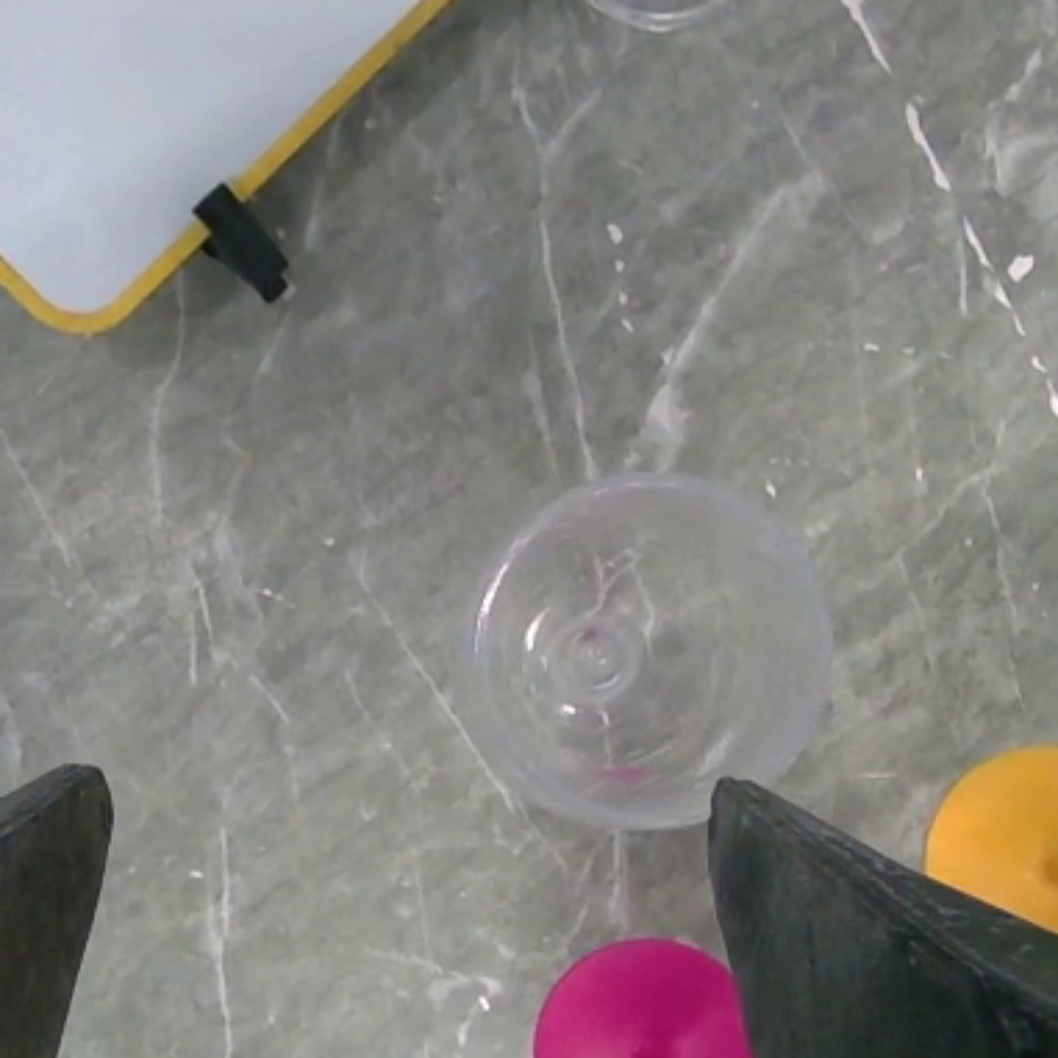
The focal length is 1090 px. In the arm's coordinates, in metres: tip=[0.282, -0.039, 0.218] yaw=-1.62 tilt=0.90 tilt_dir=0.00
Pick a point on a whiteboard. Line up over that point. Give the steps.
Whiteboard: at (62, 123)
Spot straight below the gripper: (470, 735)
Error right in the image: about -0.116 m
Error up in the image: about 0.180 m
Image right, in the arm's axes = (cos(yaw), sin(yaw)) = (cos(-1.62), sin(-1.62)) = (-0.049, -0.999)
Image up, in the arm's axes = (-sin(yaw), cos(yaw)) = (0.999, -0.049)
Move = error right * image right + error up * image up = -0.116 * (-0.049, -0.999) + 0.180 * (0.999, -0.049) = (0.186, 0.107) m
New position = tip + move = (0.282, -0.039) + (0.186, 0.107) = (0.468, 0.068) m
Distance to move = sqrt(0.186^2 + 0.107^2) = 0.215 m
Lined up already (within 0.02 m)? 0.215 >= 0.02, so no
